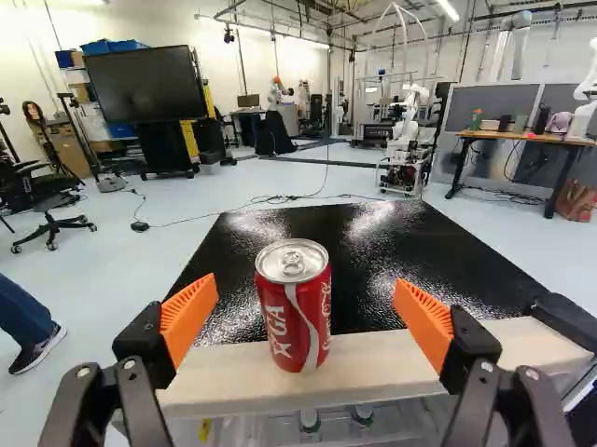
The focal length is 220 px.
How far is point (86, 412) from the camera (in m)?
0.086
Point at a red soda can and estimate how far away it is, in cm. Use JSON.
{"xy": [294, 307], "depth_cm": 15.3}
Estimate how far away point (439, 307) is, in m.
0.141
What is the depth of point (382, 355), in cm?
20.4
